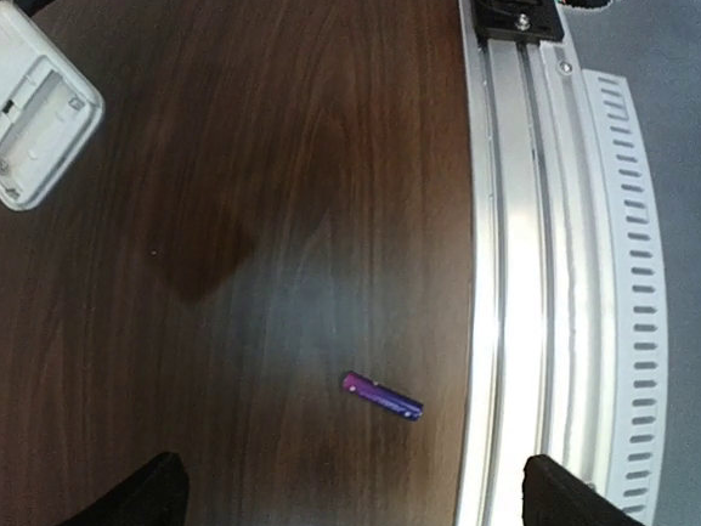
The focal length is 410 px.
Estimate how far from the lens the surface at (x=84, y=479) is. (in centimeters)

20.8

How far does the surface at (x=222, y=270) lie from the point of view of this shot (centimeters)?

23.4

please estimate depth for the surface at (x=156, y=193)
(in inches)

10.0

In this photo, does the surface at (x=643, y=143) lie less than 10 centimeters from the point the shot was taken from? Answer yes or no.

No

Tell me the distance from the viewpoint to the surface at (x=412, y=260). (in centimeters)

22.5

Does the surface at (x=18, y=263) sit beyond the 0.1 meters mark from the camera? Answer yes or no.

Yes

